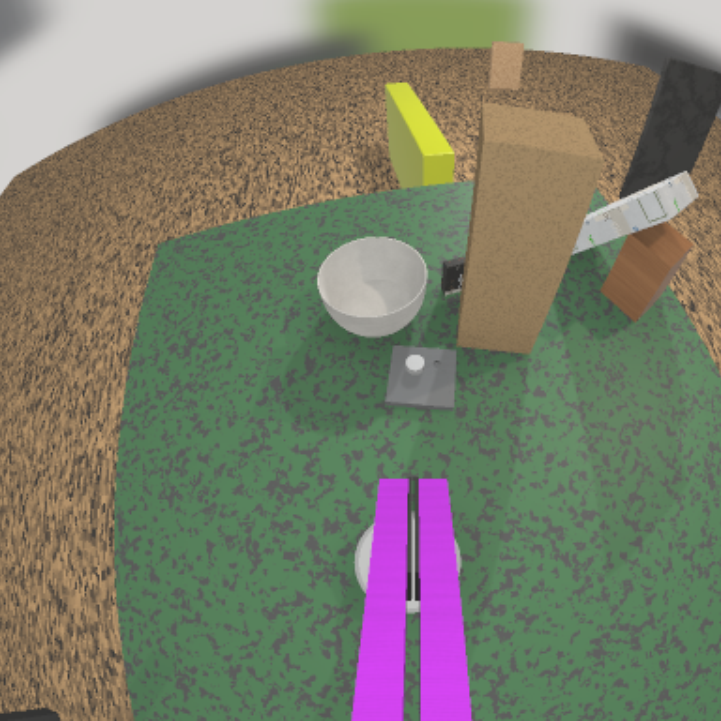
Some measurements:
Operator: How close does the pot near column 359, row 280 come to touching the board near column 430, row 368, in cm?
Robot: ~1.3 cm
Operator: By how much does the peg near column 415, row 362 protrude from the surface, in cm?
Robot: ~0.9 cm
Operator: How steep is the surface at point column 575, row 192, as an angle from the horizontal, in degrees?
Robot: ~90°
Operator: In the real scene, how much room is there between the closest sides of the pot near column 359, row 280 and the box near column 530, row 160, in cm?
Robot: ~3.8 cm
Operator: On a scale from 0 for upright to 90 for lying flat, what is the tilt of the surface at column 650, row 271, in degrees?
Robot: ~0°
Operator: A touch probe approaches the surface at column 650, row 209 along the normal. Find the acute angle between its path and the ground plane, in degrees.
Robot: ~0°
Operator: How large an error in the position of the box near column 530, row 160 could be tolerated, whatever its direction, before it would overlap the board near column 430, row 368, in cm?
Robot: ~1.0 cm
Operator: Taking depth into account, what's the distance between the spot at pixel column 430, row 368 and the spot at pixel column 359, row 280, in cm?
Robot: ~14.8 cm
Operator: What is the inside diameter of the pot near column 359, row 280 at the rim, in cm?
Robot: ~11.2 cm
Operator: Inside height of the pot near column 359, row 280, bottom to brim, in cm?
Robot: ~5.5 cm
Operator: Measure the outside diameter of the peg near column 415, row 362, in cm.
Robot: ~1.8 cm
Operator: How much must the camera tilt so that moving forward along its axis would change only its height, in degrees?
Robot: ~32°
